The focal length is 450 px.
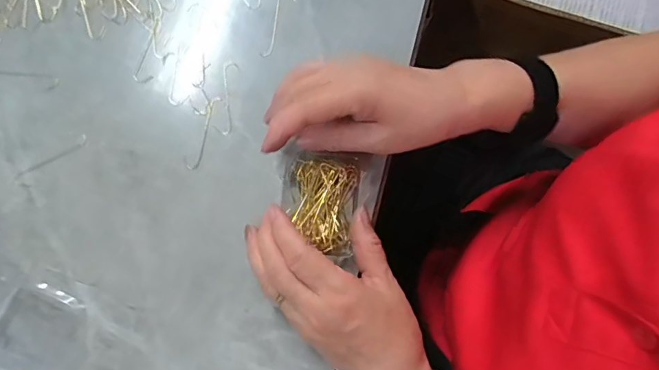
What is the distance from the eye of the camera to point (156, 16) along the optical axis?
1.292ft

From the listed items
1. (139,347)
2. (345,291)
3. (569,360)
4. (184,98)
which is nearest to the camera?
(569,360)

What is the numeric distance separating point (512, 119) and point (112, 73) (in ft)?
1.050

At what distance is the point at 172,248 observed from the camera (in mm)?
346

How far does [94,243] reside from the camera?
0.348m

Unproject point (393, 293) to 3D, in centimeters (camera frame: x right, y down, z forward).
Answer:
(4.3, 7.4, 30.4)

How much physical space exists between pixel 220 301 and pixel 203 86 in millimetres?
175

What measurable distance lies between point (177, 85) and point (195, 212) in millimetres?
109

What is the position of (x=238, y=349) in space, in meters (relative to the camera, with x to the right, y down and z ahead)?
(-0.067, 0.121, 0.328)

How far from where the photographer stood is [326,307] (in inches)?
10.93

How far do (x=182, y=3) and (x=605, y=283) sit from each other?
1.251 ft

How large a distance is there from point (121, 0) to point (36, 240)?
215mm

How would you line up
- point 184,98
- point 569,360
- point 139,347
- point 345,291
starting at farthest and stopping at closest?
point 184,98 > point 139,347 > point 345,291 > point 569,360

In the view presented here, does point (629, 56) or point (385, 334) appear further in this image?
point (629, 56)

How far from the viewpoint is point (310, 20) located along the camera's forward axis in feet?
1.291

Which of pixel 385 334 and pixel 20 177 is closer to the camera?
pixel 385 334

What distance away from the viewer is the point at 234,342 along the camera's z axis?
0.329 meters

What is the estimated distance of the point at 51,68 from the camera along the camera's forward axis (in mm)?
382

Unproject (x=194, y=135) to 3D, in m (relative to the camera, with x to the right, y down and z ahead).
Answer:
(-0.110, -0.040, 0.365)

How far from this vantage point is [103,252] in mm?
347

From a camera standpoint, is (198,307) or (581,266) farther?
(198,307)

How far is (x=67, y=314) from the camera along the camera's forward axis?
0.336m

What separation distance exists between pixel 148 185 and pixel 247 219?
0.086 m
